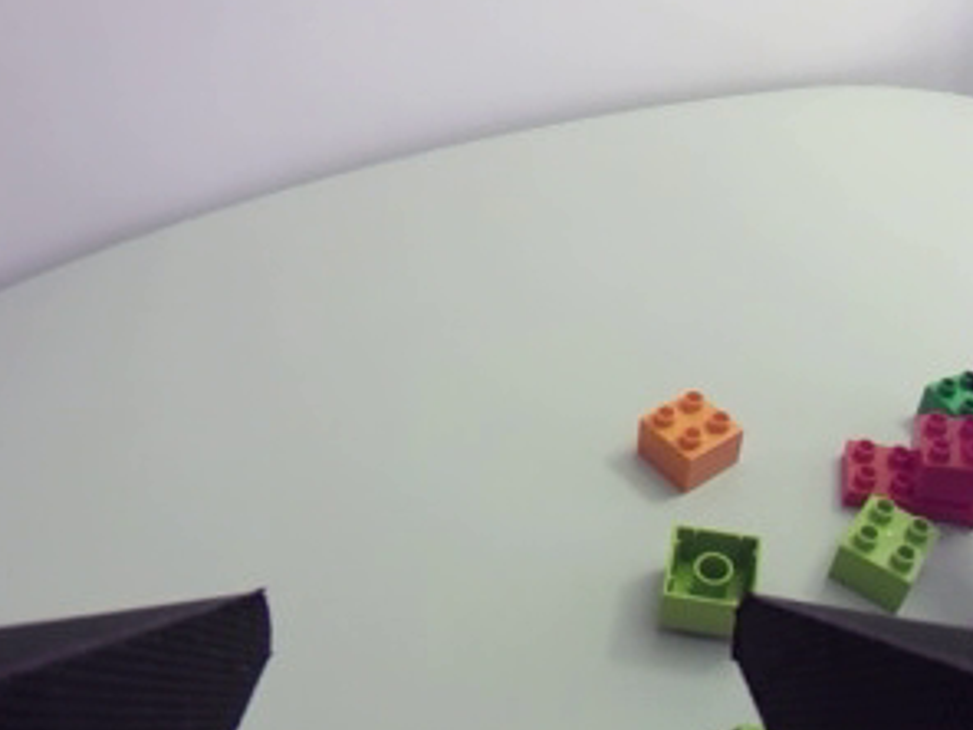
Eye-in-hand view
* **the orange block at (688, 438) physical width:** 3 cm
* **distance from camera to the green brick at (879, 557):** 24 cm
